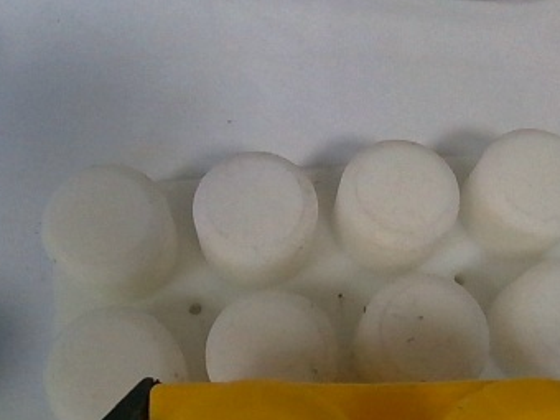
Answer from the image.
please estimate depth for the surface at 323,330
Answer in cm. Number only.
12.8

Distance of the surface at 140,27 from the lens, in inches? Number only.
7.4

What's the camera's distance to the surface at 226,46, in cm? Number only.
18.5

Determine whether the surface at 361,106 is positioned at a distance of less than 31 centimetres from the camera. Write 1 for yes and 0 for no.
1

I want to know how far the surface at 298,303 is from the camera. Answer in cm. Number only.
13.0

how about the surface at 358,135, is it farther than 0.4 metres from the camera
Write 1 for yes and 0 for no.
0

